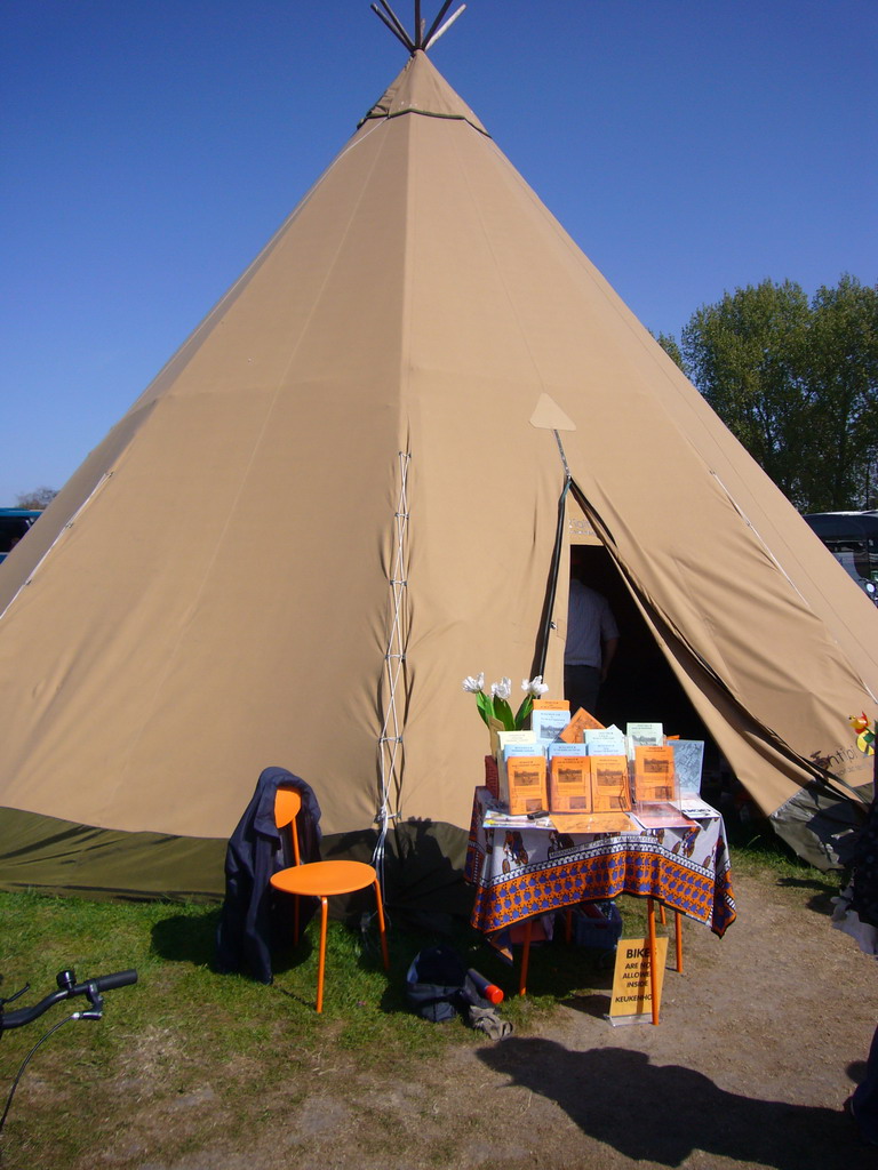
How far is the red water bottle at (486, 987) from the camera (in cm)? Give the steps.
Edges: (466, 974), (503, 1001)
Real span: about 19.7 cm
Span in the image = sqrt((503 - 466)^2 + (1001 - 974)^2) = 46 px
Focal length: about 900 px
Distance = focal length * real span / span in the image = 900 * 19.7 / 46 = 385.4 cm
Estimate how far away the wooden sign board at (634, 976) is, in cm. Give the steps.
Edges: (639, 938), (629, 1023)
Real span: about 36.8 cm
Span in the image = sqrt((639 - 629)^2 + (1023 - 938)^2) = 86 px
Distance = focal length * real span / span in the image = 900 * 36.8 / 86 = 385.1 cm
